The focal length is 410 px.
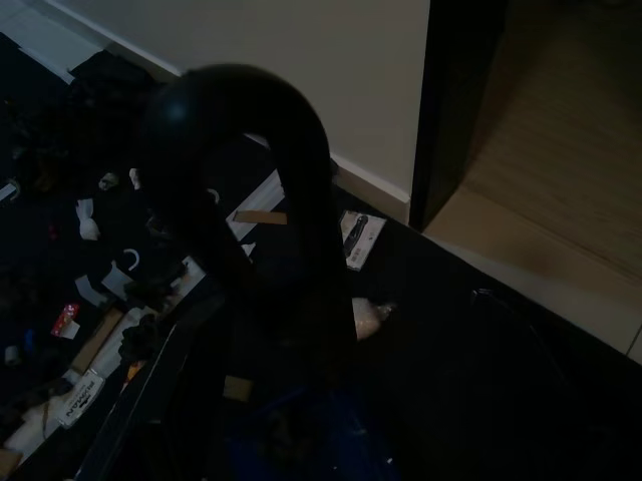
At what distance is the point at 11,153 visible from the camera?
3.002ft

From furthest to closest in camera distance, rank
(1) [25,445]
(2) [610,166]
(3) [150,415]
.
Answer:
(2) [610,166], (1) [25,445], (3) [150,415]

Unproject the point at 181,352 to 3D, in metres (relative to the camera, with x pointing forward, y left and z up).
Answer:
(0.075, 0.026, -0.021)

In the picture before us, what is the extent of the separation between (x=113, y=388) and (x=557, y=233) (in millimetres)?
778

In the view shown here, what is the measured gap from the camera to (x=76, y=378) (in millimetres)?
648

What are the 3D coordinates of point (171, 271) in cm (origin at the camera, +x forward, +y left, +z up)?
(70.6, 26.3, -6.0)

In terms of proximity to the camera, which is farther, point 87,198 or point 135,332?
point 87,198

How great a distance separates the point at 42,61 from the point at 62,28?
13.1cm

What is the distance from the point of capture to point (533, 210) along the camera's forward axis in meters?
0.730

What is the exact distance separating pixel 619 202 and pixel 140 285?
2.774ft

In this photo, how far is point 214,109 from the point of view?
0.244 ft

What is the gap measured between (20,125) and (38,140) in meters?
0.049

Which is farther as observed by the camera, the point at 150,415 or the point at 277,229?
the point at 277,229

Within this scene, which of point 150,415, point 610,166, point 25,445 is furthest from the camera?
point 610,166

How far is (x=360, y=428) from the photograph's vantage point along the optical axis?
55.8 centimetres

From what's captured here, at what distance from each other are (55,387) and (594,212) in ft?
3.123

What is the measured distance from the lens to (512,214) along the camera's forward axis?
0.727 metres

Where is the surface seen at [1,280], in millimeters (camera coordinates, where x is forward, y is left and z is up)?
(706, 558, -75)

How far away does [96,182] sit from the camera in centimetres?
83.8

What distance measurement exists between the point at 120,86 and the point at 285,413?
0.801 m

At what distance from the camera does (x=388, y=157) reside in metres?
0.622

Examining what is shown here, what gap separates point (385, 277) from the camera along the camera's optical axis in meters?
0.666

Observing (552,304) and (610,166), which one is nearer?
(552,304)
